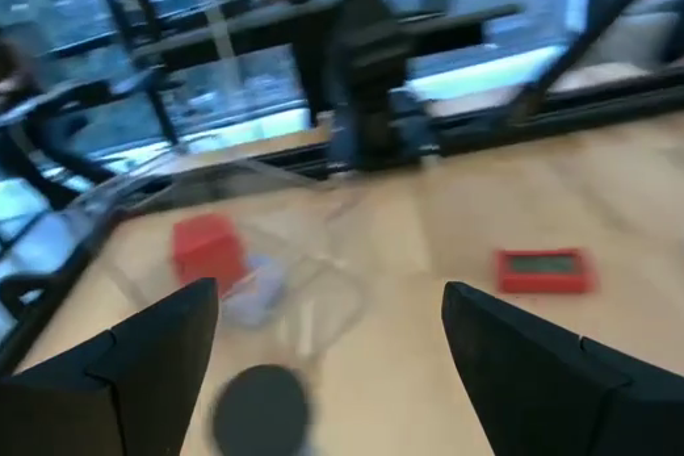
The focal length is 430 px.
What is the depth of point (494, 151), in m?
0.483
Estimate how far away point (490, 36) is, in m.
0.770
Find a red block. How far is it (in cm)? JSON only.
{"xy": [208, 254], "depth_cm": 32.7}
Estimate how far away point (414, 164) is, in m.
0.505
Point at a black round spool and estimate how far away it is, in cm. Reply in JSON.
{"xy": [263, 411], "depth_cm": 17.5}
